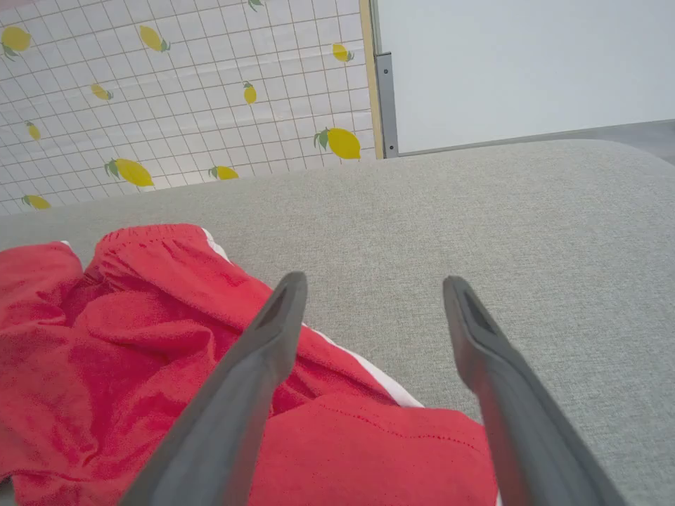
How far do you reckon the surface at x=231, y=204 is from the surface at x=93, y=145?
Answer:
~794 millimeters
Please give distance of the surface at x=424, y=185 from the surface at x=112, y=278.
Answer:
~270 millimeters
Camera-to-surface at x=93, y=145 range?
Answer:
~930 millimeters
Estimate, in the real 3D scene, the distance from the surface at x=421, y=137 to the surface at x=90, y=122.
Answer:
~887 millimeters
